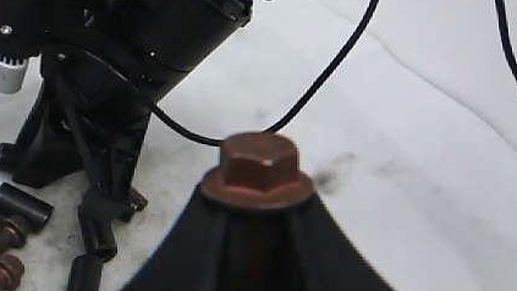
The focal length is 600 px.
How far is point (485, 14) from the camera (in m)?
0.719
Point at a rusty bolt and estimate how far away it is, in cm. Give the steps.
Position in the image: (257, 168)
Endpoints: (214, 169), (304, 174)
Apparent span = √((304 - 214)² + (174 - 169)²) = 90 px
Real span ≈ 1.7 cm
Distance from the camera = focal length × real span / apparent span = 600 × 1.7 / 90 = 11.3 cm
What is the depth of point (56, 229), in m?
0.374
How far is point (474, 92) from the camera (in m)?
0.754
